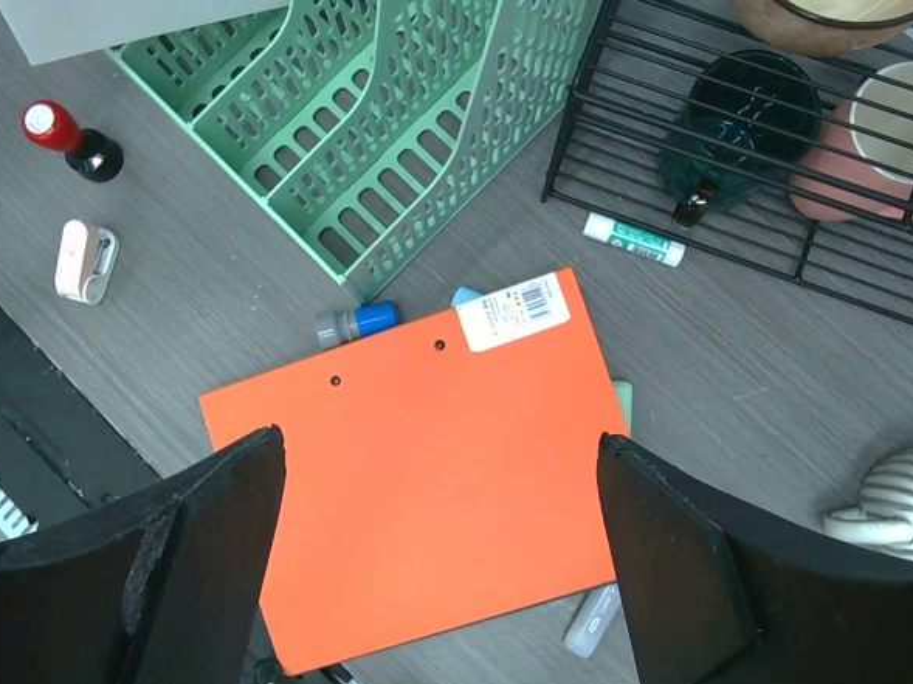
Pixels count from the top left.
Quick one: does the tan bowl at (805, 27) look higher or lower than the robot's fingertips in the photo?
Higher.
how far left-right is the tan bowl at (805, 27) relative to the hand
Right by 7.2 inches.
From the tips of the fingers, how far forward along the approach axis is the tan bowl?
9.9 inches.
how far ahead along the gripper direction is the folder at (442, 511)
5.3 inches.
